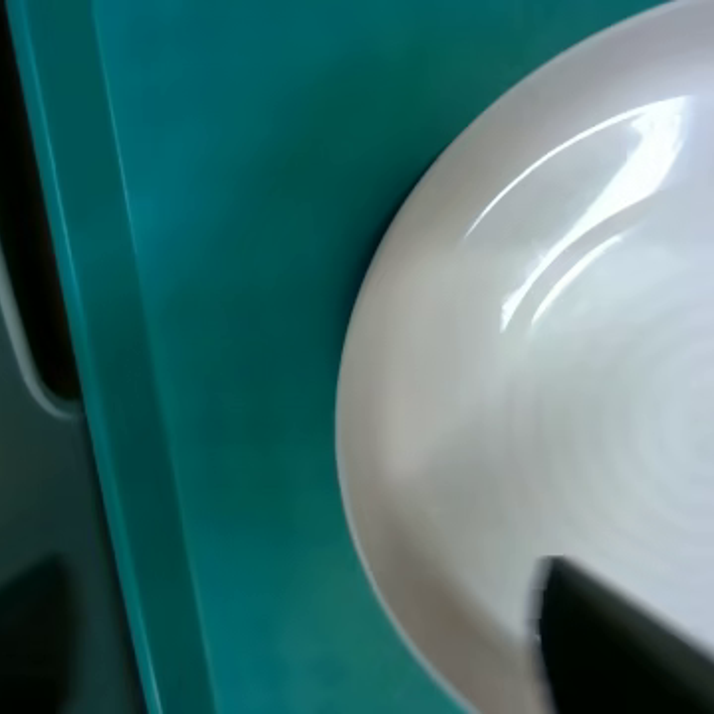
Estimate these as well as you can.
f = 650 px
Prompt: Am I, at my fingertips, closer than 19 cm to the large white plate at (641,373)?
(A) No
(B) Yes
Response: (B) Yes

